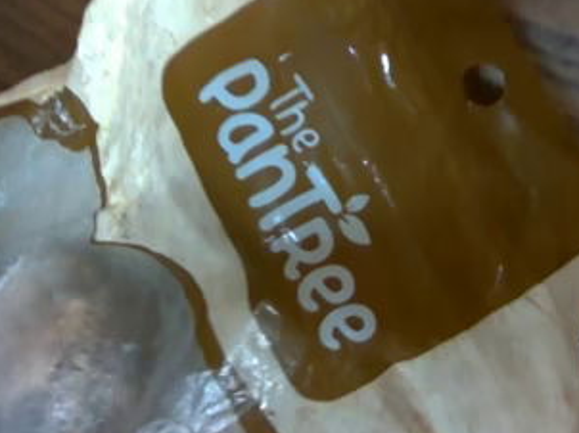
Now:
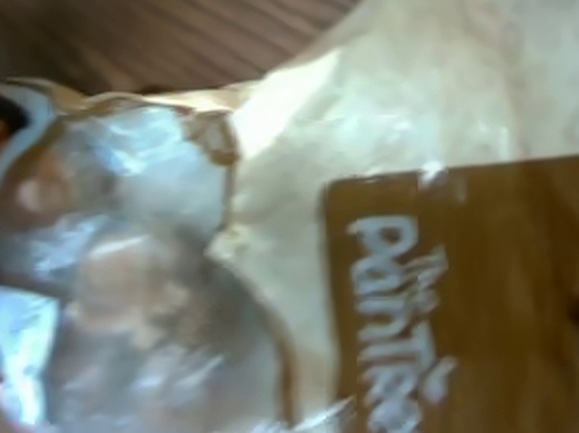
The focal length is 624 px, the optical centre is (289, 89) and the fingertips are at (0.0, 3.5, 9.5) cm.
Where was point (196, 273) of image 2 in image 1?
[89, 271]
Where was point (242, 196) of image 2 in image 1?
[111, 162]
